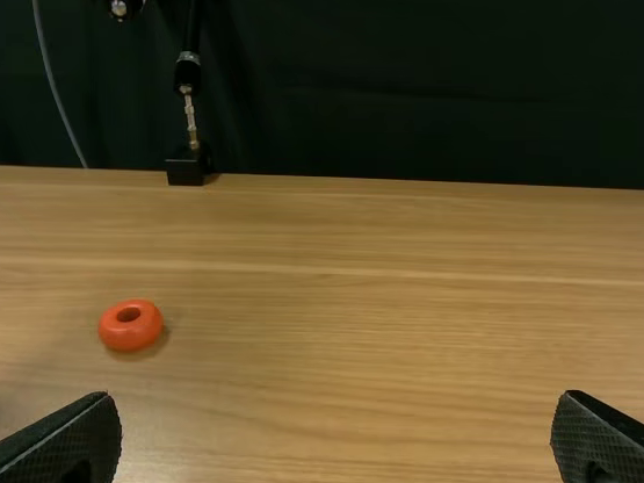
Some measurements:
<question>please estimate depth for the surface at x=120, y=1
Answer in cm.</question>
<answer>around 49.0cm</answer>
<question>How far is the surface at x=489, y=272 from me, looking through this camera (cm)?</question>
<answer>around 41.6cm</answer>
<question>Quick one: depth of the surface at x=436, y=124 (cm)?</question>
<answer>around 66.9cm</answer>
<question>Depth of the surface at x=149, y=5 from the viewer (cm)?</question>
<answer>around 62.5cm</answer>
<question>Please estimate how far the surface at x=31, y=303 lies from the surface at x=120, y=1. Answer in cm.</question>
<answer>around 33.1cm</answer>
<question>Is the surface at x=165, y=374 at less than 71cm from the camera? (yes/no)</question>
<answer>yes</answer>
